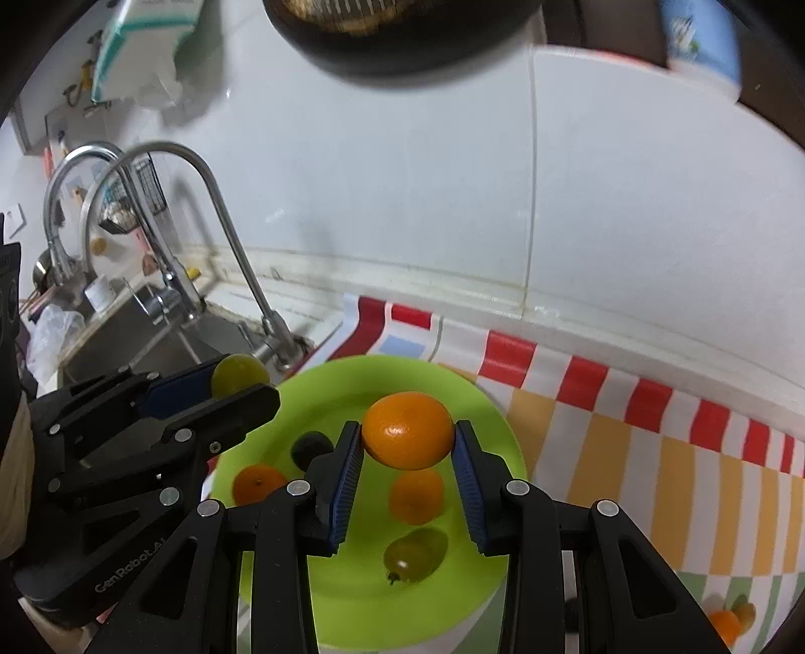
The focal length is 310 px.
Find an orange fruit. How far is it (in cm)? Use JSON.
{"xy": [406, 430], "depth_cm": 10.5}
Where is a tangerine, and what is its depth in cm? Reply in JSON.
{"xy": [255, 482], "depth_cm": 16.5}
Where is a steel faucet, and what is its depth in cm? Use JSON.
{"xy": [289, 348], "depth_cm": 31.0}
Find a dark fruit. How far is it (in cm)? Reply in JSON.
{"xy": [311, 443], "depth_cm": 19.5}
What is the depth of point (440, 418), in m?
0.110
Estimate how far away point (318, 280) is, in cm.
34.3
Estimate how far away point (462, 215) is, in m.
0.220
